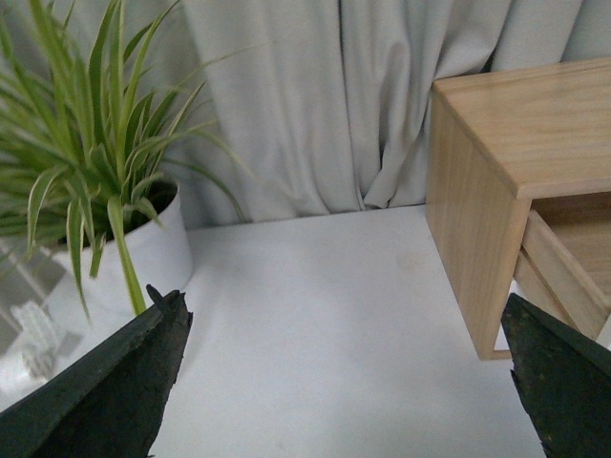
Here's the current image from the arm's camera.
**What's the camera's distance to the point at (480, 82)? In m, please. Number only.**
0.448

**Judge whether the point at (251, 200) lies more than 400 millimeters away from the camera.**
yep

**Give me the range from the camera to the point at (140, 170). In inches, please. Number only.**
17.6

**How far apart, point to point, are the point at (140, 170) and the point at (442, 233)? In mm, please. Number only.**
385

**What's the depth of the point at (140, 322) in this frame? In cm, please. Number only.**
8.2

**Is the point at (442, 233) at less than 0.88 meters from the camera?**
yep

